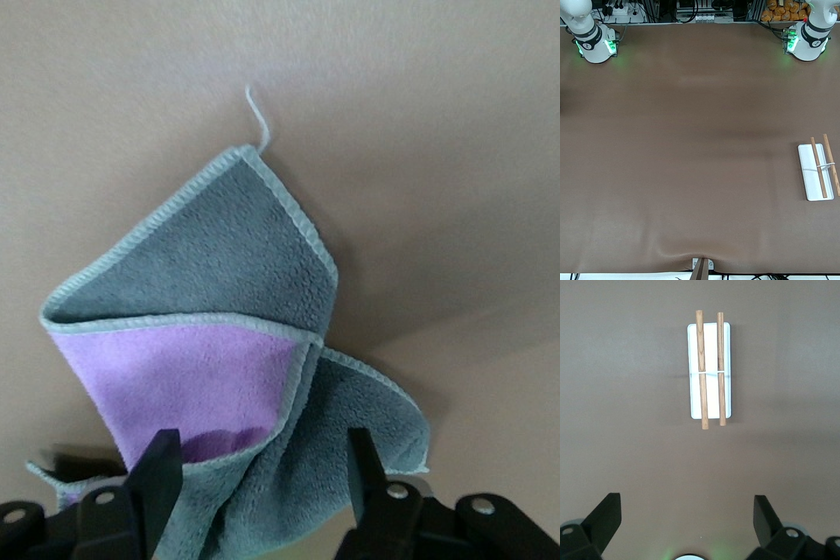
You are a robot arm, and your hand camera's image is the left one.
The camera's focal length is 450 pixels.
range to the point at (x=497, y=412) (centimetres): 20.6
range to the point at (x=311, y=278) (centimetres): 17.9
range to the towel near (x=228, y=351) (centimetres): 19.4
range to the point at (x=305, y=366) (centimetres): 18.4
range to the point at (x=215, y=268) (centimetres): 18.5
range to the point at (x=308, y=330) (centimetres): 18.3
